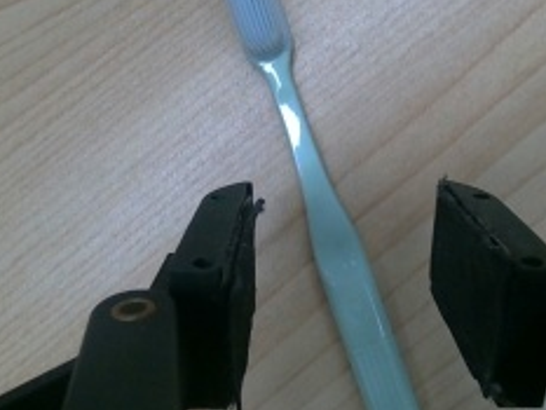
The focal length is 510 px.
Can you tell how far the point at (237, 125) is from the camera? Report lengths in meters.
About 0.134 m.

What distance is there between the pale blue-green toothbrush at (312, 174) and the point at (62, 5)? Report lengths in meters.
About 0.082 m.

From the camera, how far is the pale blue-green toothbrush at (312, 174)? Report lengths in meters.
About 0.130 m.

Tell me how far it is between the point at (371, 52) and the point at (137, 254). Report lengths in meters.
About 0.082 m.

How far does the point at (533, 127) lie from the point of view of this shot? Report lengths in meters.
About 0.123 m.

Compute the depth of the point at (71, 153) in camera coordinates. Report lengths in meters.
About 0.142 m.

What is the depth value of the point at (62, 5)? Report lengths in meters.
About 0.138 m.

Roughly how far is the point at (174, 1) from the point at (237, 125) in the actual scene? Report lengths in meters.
About 0.037 m.

